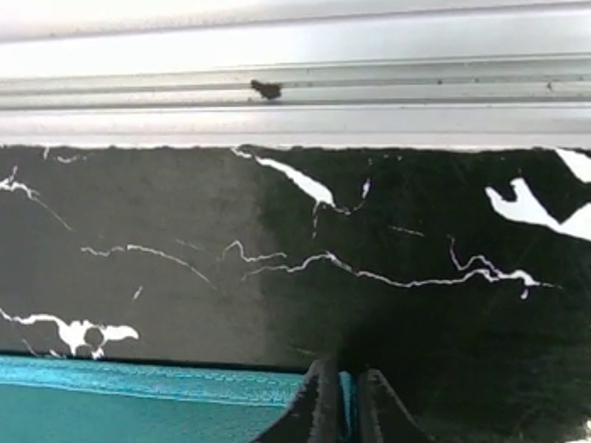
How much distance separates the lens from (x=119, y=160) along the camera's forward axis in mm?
163

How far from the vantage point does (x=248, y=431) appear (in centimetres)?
16.1

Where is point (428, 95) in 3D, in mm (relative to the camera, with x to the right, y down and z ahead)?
(26, -24, 129)

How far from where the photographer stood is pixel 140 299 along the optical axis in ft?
0.560

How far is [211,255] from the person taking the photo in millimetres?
158

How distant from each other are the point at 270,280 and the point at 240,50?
5.0cm

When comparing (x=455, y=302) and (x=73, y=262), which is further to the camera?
(x=73, y=262)

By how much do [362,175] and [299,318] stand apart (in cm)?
3.7

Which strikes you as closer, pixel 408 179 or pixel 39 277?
pixel 408 179

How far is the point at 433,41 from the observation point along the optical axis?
12.8cm

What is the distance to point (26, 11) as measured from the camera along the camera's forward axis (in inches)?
6.54

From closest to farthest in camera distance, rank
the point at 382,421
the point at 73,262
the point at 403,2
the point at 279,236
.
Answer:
the point at 382,421 → the point at 403,2 → the point at 279,236 → the point at 73,262

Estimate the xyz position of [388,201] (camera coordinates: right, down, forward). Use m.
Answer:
(0.019, -0.004, 0.136)

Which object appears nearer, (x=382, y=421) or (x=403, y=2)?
(x=382, y=421)

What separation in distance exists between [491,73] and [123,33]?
82 millimetres

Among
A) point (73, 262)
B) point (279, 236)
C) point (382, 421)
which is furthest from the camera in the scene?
point (73, 262)

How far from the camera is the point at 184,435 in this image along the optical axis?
169mm

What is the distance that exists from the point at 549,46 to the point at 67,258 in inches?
4.98

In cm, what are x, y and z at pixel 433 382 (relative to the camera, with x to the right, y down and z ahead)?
(3.0, 3.5, 14.1)

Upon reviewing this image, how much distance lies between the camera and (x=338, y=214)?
0.464ft

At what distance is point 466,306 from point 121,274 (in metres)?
0.087

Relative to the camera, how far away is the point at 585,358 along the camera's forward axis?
4.95 inches
